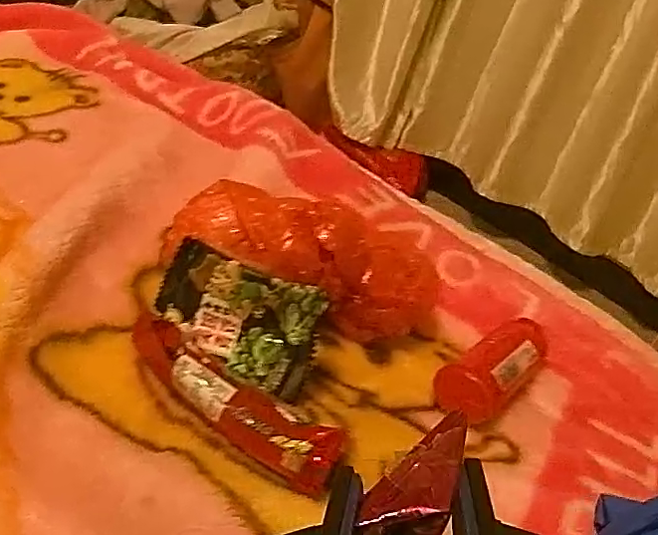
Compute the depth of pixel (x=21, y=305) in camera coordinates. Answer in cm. 24
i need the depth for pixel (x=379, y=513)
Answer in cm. 10
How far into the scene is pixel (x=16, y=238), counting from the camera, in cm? 30
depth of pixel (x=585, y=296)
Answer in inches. 59
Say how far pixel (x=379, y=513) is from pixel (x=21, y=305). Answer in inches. 8
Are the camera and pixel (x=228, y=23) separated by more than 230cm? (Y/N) N.
